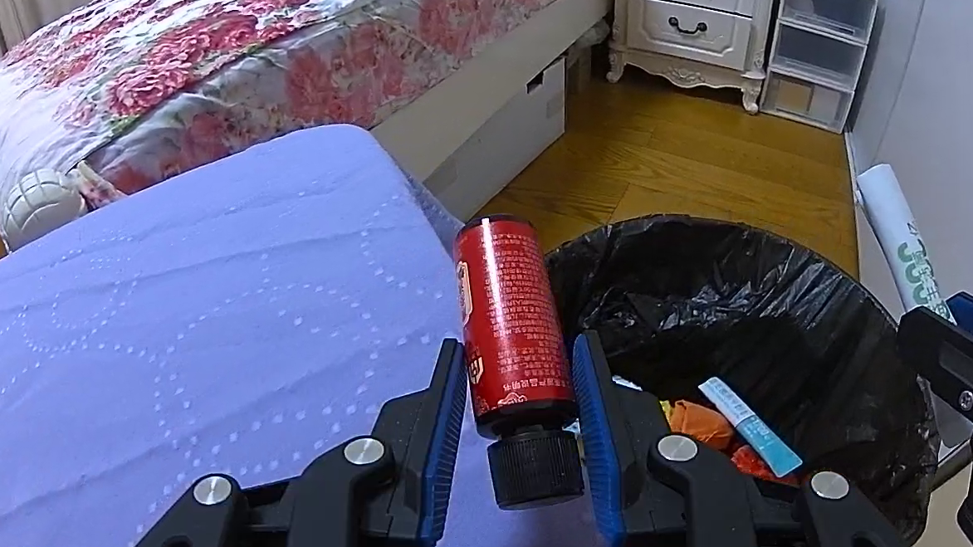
Input: Which half of the photo, left or right, would you crop off to get rid of the white tube?
Output: right
Input: If the red cylinder at 522,398 tows the white tube behind it, which way is the pair heading in the image, left or right?
Output: left
